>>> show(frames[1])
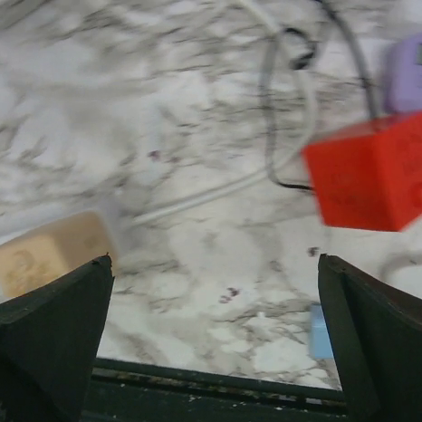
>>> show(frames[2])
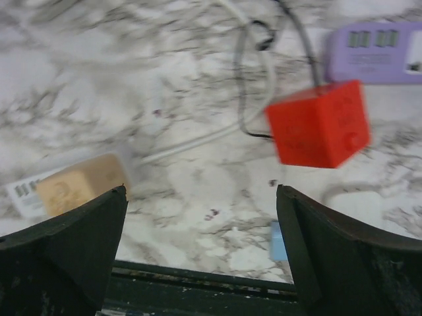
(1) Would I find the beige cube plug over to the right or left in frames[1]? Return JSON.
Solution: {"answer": "left"}
